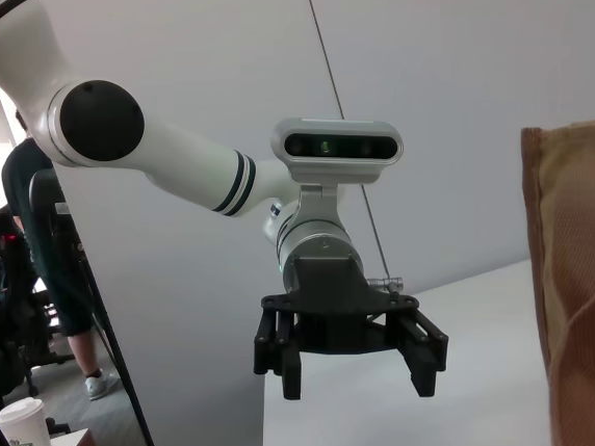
(1) How much deeper does the point at (82, 10) sit in the image than the point at (93, 154)? [centimeters] Number only.
Solution: 36.8
(2) In this picture, how far from the camera is the paper cup at (21, 431)? [centimeters] Number only.
Solution: 122.5
(3) Which is farther from the spot the photo was taken from, the point at (227, 331) or the point at (351, 330)?
Solution: point at (227, 331)
(4) What's the camera depth reading for the point at (176, 233)? [centimeters] Number only.
Solution: 86.5
(5) the camera and the point at (195, 422) more than 200 cm apart?
Solution: No
(6) I'd like the distance from the camera to the point at (224, 103). [centimeters] Number only.
Solution: 83.7
